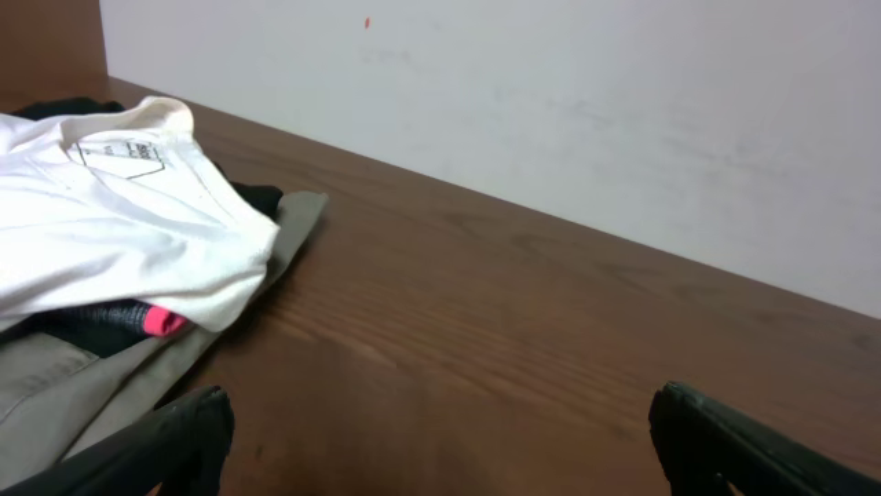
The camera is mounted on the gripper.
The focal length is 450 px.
Gripper needs to go left or right to reach the fabric at (147, 233)?
left
After a 20cm push forward along its pointing axis, is the end effector still shy of the fabric at (147, 233)? (Y/N)
N
